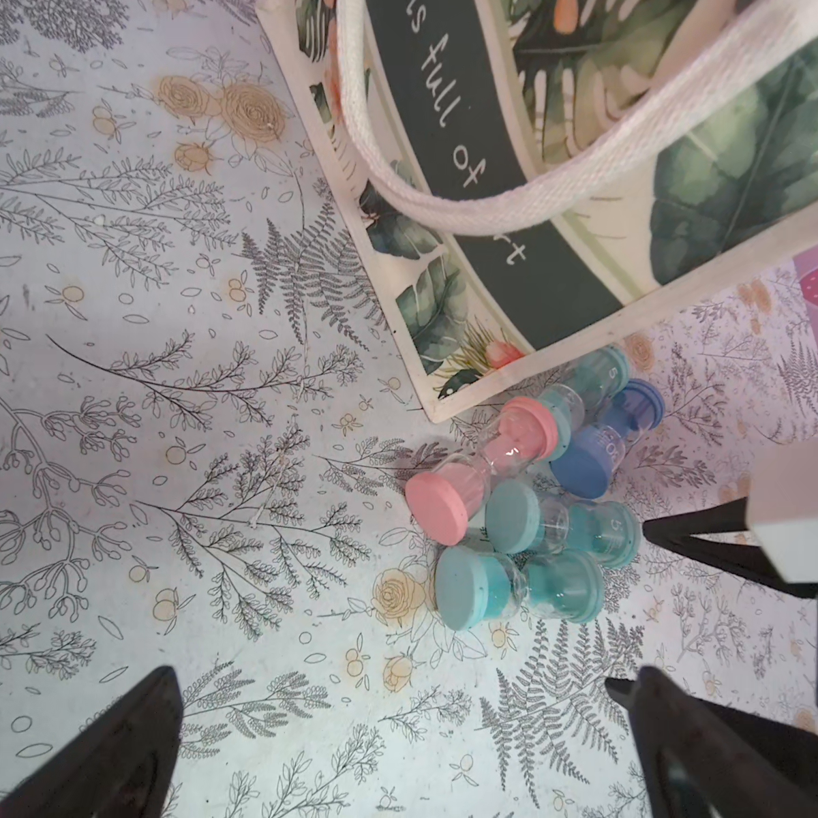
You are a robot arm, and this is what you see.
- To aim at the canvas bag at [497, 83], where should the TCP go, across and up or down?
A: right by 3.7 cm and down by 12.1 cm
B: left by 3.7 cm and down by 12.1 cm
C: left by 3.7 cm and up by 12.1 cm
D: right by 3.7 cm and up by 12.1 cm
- D
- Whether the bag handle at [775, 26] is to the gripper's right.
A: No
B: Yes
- B
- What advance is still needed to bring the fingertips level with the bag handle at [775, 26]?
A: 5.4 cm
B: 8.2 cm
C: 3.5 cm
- B
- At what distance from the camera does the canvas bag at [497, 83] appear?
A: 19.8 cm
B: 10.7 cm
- A
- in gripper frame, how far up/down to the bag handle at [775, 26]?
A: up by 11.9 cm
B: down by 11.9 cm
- A
